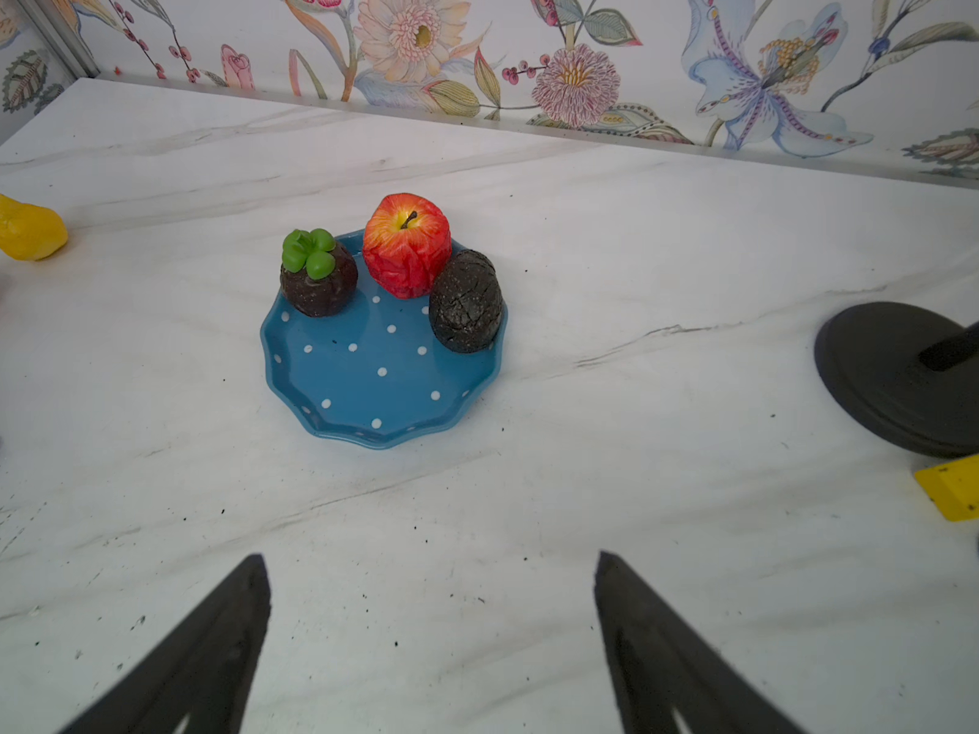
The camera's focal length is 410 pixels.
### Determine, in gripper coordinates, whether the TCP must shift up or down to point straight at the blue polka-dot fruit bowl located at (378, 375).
The gripper should go down.

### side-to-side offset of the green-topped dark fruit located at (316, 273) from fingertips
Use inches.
Just about 3.5 inches to the left.

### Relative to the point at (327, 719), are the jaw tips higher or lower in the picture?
In the picture, the jaw tips appear higher than the point at (327, 719).

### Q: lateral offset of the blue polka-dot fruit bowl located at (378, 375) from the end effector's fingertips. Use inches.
That's 1.7 inches to the left.

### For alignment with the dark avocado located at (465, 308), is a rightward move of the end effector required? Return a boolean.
true

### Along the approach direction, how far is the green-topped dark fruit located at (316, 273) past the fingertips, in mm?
237 millimeters ahead.

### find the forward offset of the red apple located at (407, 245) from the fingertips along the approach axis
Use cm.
Looks like 24.1 centimeters.

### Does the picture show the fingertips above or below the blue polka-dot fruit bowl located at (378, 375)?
In the picture, the fingertips are below the blue polka-dot fruit bowl located at (378, 375).

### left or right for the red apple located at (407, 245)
I'm going with left.

